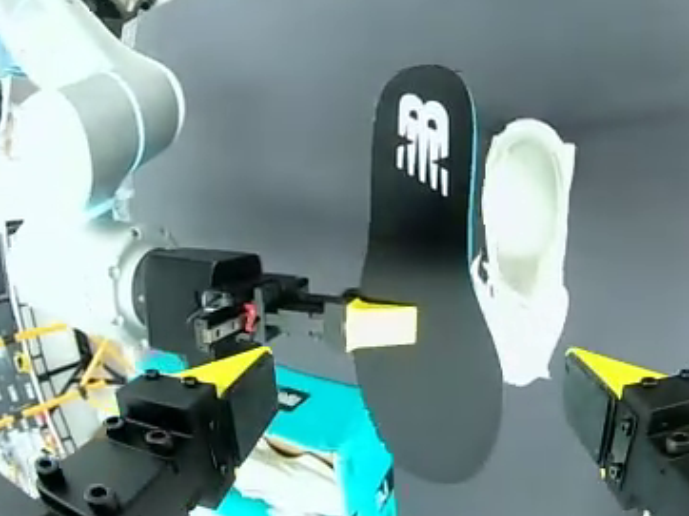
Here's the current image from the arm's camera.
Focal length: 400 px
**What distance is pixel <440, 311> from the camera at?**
Looks like 0.220 meters.

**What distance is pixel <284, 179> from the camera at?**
Looks like 0.566 meters.

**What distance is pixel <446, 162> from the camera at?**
Looks like 0.210 meters.

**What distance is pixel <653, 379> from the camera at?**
Looks like 0.066 meters.

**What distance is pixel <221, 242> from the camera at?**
Looks like 0.652 meters.

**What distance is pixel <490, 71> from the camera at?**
Looks like 0.402 meters.

